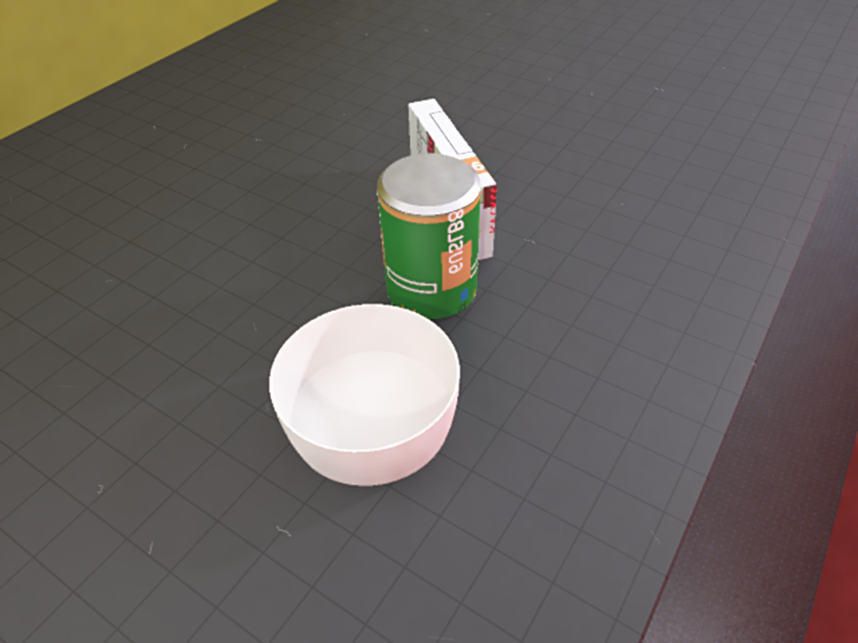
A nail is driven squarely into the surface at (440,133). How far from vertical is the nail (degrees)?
Roughly 0°
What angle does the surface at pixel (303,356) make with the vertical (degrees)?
Roughly 6°
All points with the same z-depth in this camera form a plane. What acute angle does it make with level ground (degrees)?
Roughly 44°
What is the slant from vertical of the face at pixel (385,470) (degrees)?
Roughly 8°
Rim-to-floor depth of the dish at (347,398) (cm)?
Roughly 4 centimetres
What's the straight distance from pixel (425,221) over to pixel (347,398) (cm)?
Roughly 14 centimetres
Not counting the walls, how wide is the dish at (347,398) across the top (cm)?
Roughly 12 centimetres
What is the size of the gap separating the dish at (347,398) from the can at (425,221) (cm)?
Roughly 3 centimetres
